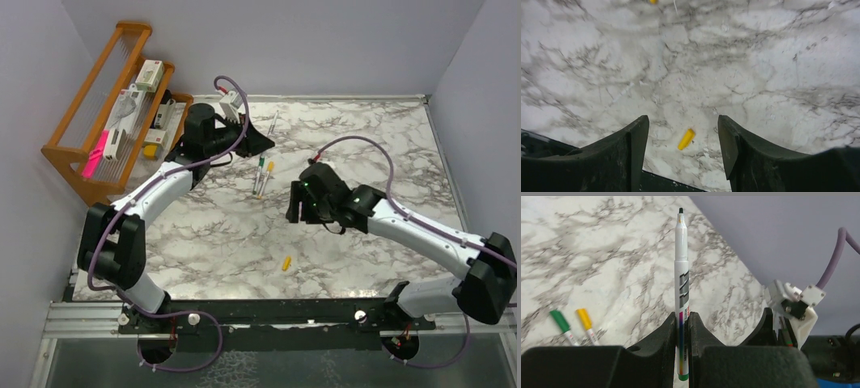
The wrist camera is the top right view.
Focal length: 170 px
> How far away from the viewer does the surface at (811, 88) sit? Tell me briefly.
The surface at (811, 88) is at a depth of 0.222 metres.
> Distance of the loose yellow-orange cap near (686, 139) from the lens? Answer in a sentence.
The loose yellow-orange cap near (686, 139) is at a depth of 0.290 metres.
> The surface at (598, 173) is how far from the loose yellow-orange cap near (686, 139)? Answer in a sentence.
The real-world distance between the loose yellow-orange cap near (686, 139) and the surface at (598, 173) is approximately 0.228 metres.
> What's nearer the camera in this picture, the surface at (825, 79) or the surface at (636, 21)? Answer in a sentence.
Of the surface at (636, 21) and the surface at (825, 79), the one nearer the lens is the surface at (825, 79).
